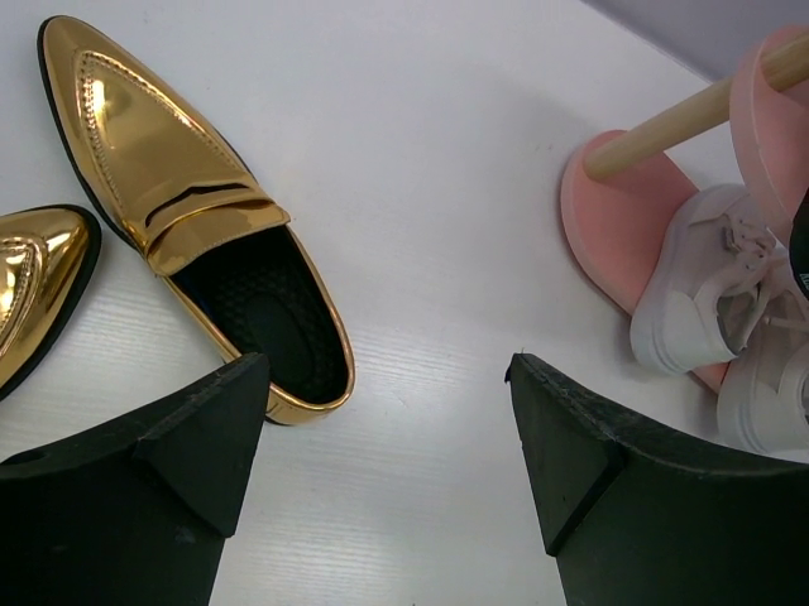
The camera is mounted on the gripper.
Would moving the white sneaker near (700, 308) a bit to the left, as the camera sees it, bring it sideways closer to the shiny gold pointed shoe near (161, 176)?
Yes
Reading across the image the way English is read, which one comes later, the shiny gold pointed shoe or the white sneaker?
The white sneaker
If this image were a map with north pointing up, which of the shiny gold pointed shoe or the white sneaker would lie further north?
The shiny gold pointed shoe
